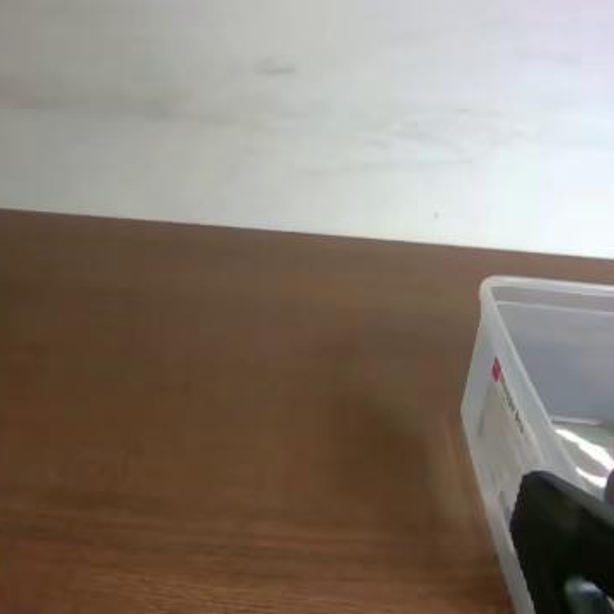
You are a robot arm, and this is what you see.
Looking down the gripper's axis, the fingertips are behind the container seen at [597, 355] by 22.6 centimetres.
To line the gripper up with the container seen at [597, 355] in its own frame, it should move 21.4 centimetres right and 10.6 centimetres down.
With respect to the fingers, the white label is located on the right.
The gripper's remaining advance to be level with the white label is 14.1 centimetres.
